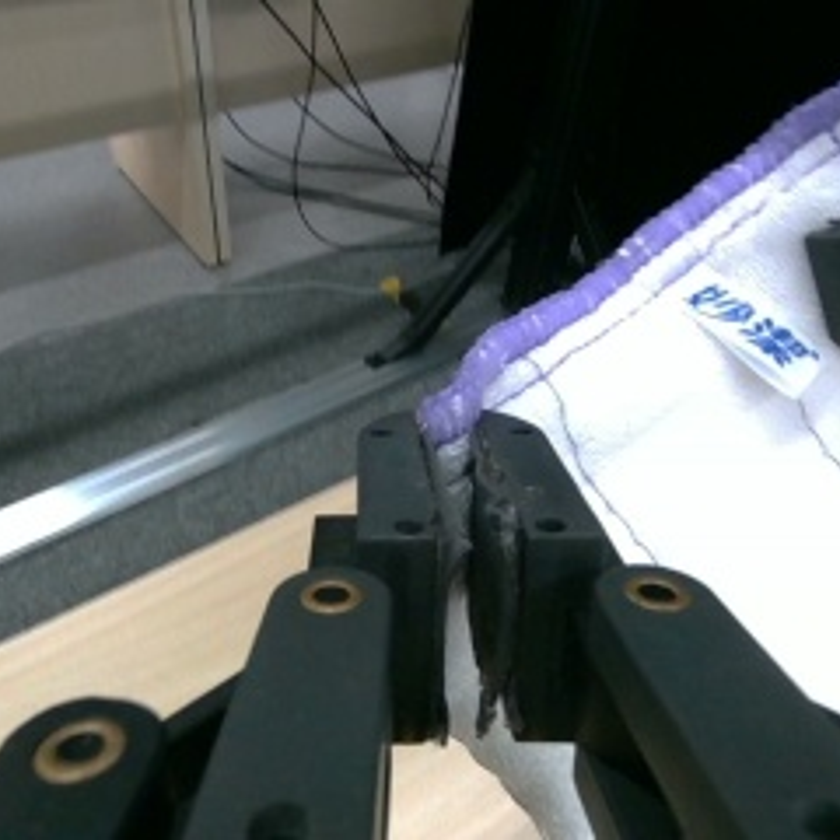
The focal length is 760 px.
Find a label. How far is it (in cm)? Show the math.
Position in the image: (736, 316)
Opposite edges: (701, 284), (810, 377)
Size in the image = √((810 − 701)² + (377 − 284)²) = 143 px
True size ≈ 2.6 cm
Depth = focal length × true size ÷ size in the image = 760 × 2.6 ÷ 143 = 13.8 cm
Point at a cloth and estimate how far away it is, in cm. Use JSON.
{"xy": [834, 477], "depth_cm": 14.2}
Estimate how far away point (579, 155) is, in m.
1.267
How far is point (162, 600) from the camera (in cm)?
33.3
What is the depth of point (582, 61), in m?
1.145
